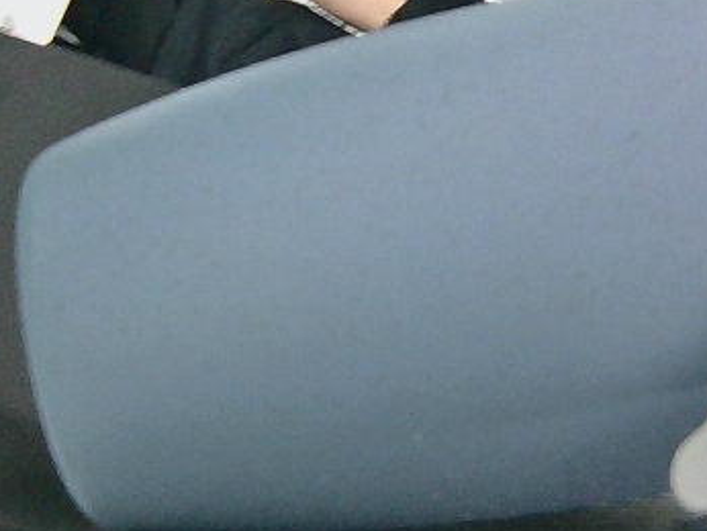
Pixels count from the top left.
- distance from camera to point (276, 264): 11.3cm
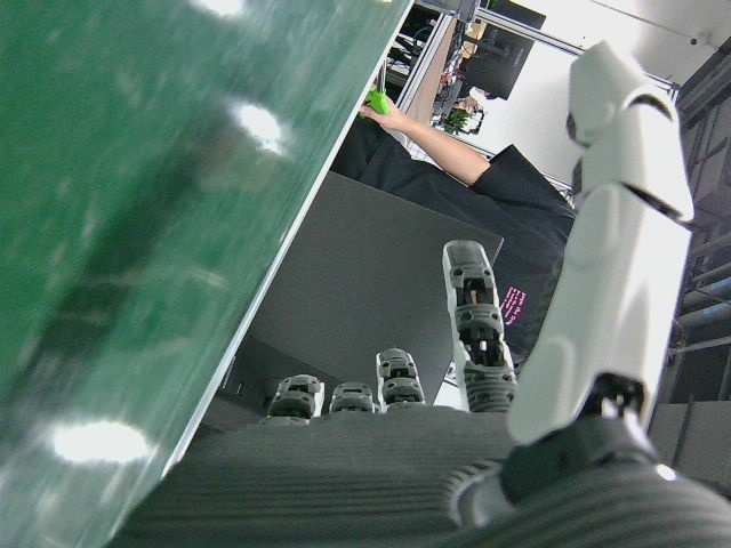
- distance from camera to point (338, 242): 59.4cm
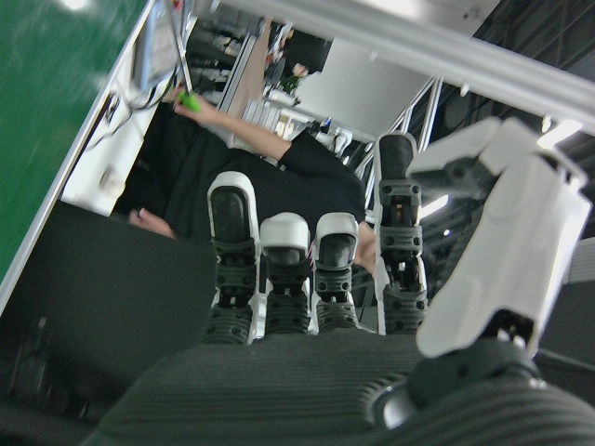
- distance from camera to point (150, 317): 58.4cm
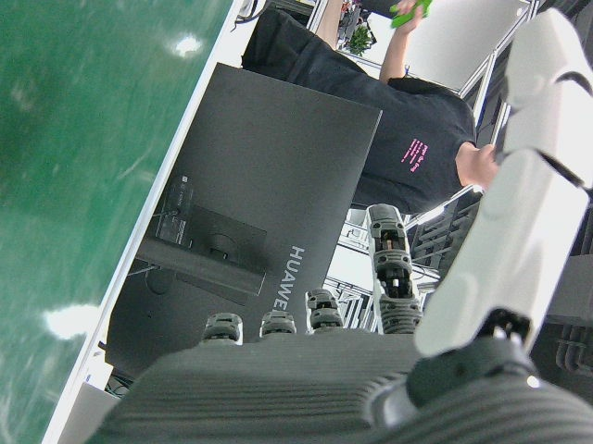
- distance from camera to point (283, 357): 9.2cm
